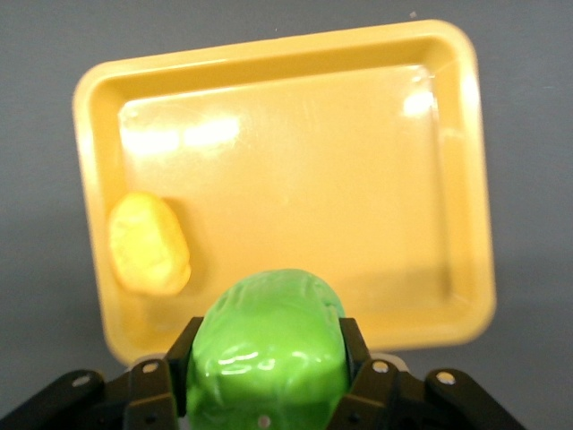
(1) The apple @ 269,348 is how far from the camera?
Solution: 0.113 m.
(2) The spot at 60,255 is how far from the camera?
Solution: 0.324 m.
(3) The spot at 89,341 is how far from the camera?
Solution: 0.328 m.
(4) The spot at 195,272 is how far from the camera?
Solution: 0.319 m.
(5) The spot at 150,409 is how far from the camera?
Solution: 0.087 m.
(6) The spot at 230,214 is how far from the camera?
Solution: 0.315 m.
